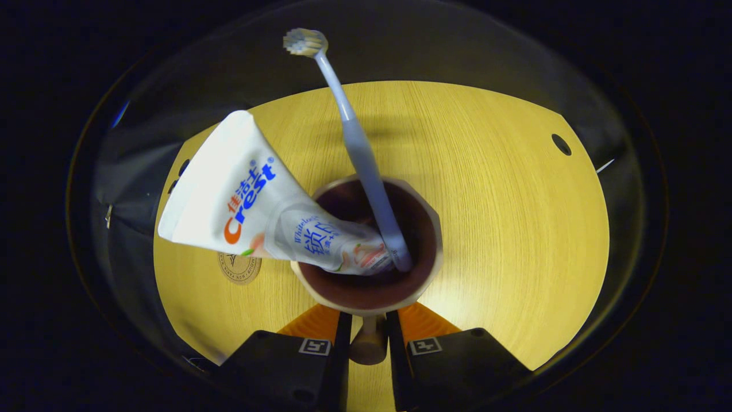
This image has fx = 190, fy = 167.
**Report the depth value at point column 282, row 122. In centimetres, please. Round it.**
About 25 cm

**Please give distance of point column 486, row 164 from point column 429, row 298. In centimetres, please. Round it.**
About 19 cm

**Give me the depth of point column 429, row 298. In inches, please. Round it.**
About 6 in

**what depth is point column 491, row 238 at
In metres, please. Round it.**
About 0.16 m

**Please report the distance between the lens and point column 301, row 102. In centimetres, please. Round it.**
About 27 cm

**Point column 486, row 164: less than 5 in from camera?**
No

